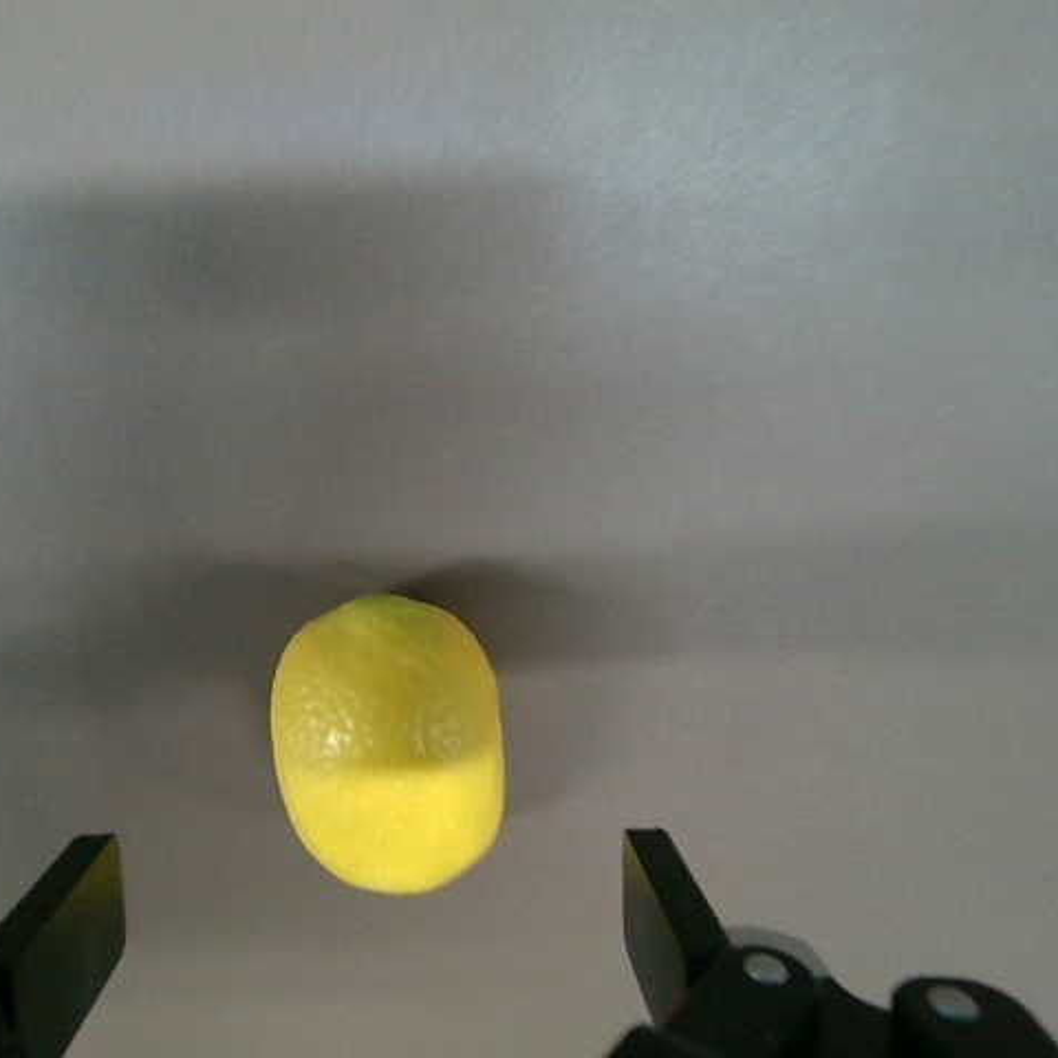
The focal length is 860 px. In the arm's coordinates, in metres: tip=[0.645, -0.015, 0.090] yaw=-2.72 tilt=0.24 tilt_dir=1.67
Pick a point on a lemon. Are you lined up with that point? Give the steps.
Lemon: pixel (386, 741)
Where the gripper would land: (399, 711)
Gap right in the image ≈ -0.002 m
Gap up in the image ≈ -0.007 m
Image right, in the arm's axes = (cos(yaw), sin(yaw)) = (cos(-2.72), sin(-2.72)) = (-0.912, -0.409)
Image up, in the arm's axes = (-sin(yaw), cos(yaw)) = (0.409, -0.912)
Move = gap right × image right + gap up × image up = -0.002 × (-0.912, -0.409) + (-0.007) × (0.409, -0.912) = (-0.001, 0.007) m
Target = tip + move = (0.645, -0.015) + (-0.001, 0.007) = (0.644, -0.008) m
Length of the move = √((-0.001)² + 0.007²) = 0.007 m
Lined up (within 0.02 m)? 0.007 < 0.02, so yes
